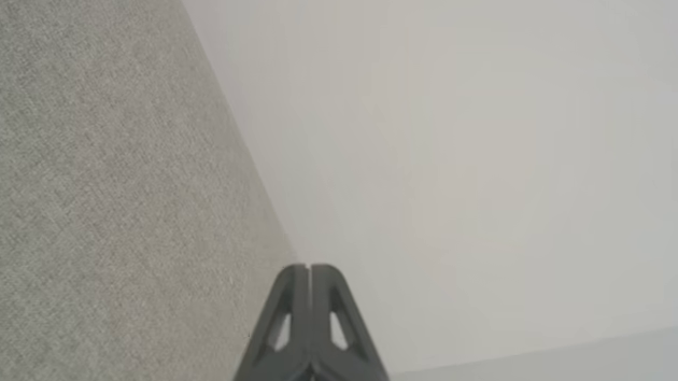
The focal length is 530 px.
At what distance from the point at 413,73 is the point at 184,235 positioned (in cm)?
40.0

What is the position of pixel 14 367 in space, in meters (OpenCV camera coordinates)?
(-0.106, 0.058, 0.167)

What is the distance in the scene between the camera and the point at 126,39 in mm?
280

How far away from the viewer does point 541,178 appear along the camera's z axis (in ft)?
2.128

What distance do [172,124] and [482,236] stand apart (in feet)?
1.639

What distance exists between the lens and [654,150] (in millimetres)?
607

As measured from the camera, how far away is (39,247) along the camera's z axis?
0.613 feet

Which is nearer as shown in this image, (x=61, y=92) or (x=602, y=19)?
(x=61, y=92)

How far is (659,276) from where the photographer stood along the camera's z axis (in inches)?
27.11

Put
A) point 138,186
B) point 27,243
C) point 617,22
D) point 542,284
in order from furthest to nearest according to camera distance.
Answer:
point 542,284 > point 617,22 > point 138,186 > point 27,243

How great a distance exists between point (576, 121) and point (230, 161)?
418 mm

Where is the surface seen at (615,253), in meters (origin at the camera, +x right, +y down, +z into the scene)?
(0.348, 0.080, 0.684)

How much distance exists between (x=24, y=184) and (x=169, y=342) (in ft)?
0.332

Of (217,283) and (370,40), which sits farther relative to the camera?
(370,40)

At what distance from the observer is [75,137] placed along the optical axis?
8.64 inches

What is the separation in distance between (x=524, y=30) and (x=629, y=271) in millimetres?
349

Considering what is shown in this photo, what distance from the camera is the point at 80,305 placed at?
199 mm

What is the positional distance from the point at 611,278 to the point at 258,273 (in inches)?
21.03

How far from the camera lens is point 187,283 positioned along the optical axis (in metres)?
0.273

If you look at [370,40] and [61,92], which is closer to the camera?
[61,92]

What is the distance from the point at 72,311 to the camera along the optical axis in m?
0.195

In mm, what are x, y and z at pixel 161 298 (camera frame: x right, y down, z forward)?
(-85, 52, 250)

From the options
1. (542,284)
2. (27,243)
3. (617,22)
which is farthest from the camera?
(542,284)
